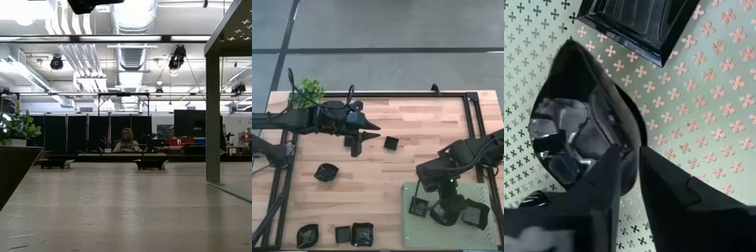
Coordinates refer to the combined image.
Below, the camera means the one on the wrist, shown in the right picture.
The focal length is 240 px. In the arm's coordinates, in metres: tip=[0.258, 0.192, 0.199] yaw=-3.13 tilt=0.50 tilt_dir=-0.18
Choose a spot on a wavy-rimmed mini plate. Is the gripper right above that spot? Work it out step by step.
Wavy-rimmed mini plate: pixel (572, 127)
Going straight down, the gripper lands at: (669, 126)
Error right in the picture ≈ -0.052 m
Error up in the picture ≈ 0.001 m
Picture right, in the arm's axes = (cos(yaw), sin(yaw)) = (cos(-3.13), sin(-3.13)) = (-1.000, -0.012)
Picture up, in the arm's axes = (-sin(yaw), cos(yaw)) = (0.012, -1.000)
Move = error right × picture right + error up × picture up = -0.052 × (-1.000, -0.012) + 0.001 × (0.012, -1.000) = (0.052, 0.000) m
Goal = tip + move = (0.258, 0.192) + (0.052, 0.000) = (0.310, 0.192) m
Length of the move = √(0.052² + 0.000²) = 0.052 m
Lined up (within 0.02 m)? 0.052 ≥ 0.02, so no
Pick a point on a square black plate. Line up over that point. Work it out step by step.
Square black plate: pixel (635, 13)
Going straight down, the gripper lands at: (669, 126)
Error right in the picture ≈ -0.021 m
Error up in the picture ≈ 0.068 m
Picture right, in the arm's axes = (cos(yaw), sin(yaw)) = (cos(-3.13), sin(-3.13)) = (-1.000, -0.012)
Picture up, in the arm's axes = (-sin(yaw), cos(yaw)) = (0.012, -1.000)
Move = error right × picture right + error up × picture up = -0.021 × (-1.000, -0.012) + 0.068 × (0.012, -1.000) = (0.022, -0.068) m
Goal = tip + move = (0.258, 0.192) + (0.022, -0.068) = (0.280, 0.124) m
Length of the move = √(0.022² + (-0.068)²) = 0.071 m
Lined up before the move (within 0.02 m)? 0.071 ≥ 0.02, so no
